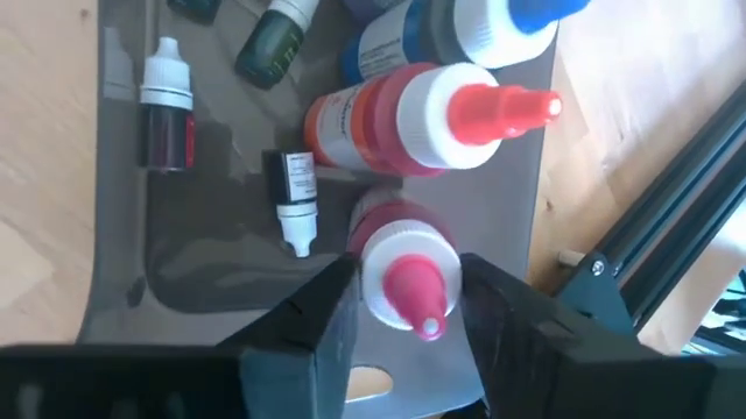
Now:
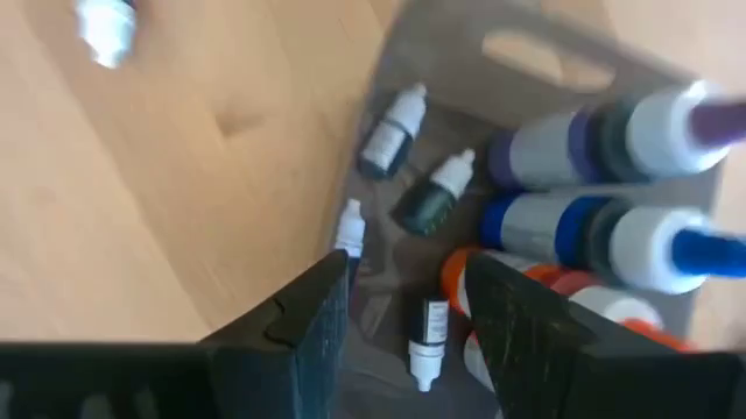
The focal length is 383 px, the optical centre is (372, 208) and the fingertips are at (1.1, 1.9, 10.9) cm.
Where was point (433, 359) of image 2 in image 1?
[305, 218]
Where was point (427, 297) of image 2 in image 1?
[285, 151]
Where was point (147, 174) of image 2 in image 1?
out of view
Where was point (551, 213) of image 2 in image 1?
[398, 18]
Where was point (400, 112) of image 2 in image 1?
out of view
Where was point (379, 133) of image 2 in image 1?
out of view
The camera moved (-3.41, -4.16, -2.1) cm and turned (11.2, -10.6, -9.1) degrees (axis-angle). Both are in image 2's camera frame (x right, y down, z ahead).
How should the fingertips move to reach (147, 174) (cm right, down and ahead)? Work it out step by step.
In image 1: out of view, so can't triangulate
Estimated depth ≈ 16.8 cm
Right of the camera = (x - centre x) * depth / focal length = (147 - 372) * 16.8 / 383 = -9.9 cm
Down from the camera = (y - centre y) * depth / focal length = (174 - 208) * 16.8 / 383 = -1.5 cm
From the fingertips = (right, down, depth) - fingertips = (-9.9, -1.5, 16.8) - (1.1, 1.9, 10.9) = (-11.0, -3.4, 5.9) cm
Between the fingers? no
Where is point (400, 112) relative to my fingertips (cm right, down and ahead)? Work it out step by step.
In image 1: out of view, so can't triangulate
Estimated depth ≈ 17.9 cm
Right of the camera = (x - centre x) * depth / focal length = (400 - 372) * 17.9 / 383 = 1.3 cm
Down from the camera = (y - centre y) * depth / focal length = (112 - 208) * 17.9 / 383 = -4.5 cm
From the fingertips = (right, down, depth) - fingertips = (1.3, -4.5, 17.9) - (1.1, 1.9, 10.9) = (0.2, -6.4, 7.0) cm
Between the fingers? no
